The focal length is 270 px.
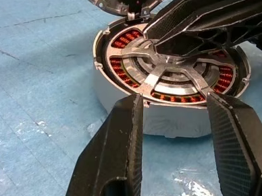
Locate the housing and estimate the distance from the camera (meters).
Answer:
(170, 83), 0.145 meters

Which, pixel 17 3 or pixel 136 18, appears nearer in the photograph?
pixel 136 18

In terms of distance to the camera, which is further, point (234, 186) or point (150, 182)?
point (150, 182)

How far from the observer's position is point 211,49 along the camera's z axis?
0.473 ft

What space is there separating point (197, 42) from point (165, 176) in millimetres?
73

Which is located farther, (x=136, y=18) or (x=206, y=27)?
(x=136, y=18)

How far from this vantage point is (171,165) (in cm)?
14.1

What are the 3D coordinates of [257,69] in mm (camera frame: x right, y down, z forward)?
(103, -23, 205)

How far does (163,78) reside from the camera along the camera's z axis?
14.6cm

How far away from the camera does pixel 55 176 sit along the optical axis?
132 mm

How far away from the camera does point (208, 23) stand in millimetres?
134

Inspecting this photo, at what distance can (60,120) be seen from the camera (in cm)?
15.5

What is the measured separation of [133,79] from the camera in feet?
0.475

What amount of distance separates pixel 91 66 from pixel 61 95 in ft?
0.110

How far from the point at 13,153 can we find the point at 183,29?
0.107 metres

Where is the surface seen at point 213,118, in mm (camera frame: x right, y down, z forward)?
(29, 7, 94)

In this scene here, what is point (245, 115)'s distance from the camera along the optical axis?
75 millimetres

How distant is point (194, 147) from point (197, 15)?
0.074 m
